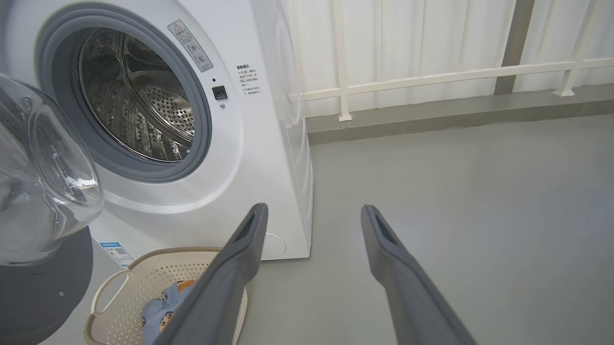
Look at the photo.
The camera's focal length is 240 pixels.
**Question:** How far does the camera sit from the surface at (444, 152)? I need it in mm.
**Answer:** That's 967 mm.

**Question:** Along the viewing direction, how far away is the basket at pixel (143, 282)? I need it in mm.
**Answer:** Approximately 536 mm.

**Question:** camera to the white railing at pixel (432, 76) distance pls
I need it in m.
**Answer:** 1.107 m from the camera.

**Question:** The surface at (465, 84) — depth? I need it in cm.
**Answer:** I'd say 119.5 cm.

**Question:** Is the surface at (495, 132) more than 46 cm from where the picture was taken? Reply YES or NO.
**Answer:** YES

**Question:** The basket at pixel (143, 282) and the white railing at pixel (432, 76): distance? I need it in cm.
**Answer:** That's roughly 132.0 cm.

